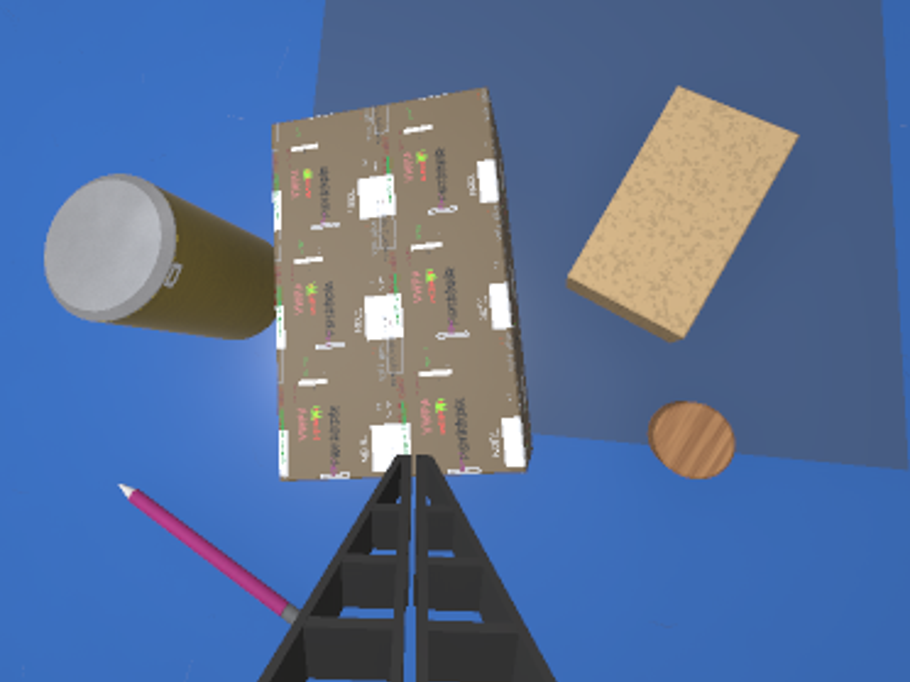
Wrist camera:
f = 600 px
How much left-right adjustment before the fingers are lined up with the pen, in centimeters? Tell me briefly.
Roughly 11.6 cm left for the pen.
Gripper frame: the box seen at (681,213)'s up/down offset from the tool axis, in centimeters? Tell me briefly.
Looks like 2.1 cm up.
If I want the fingers aimed exactly at the box seen at (397,292), how do I shift them without going forward, in centimeters? Tell me briefly.
Roughly 0.9 cm left and 0.0 cm up.
